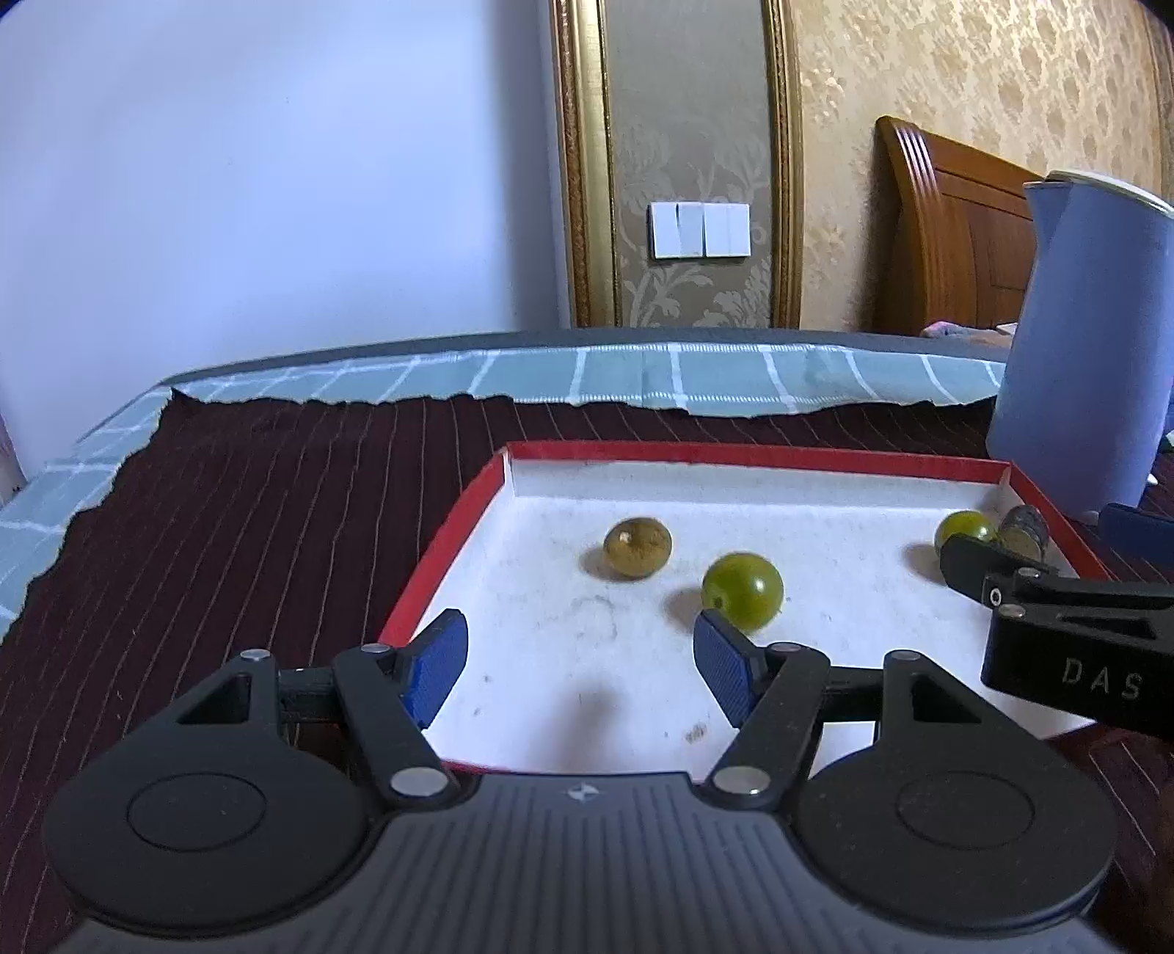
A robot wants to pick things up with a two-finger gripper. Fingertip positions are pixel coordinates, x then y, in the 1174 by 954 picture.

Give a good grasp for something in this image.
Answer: [[567, 558], [706, 560]]

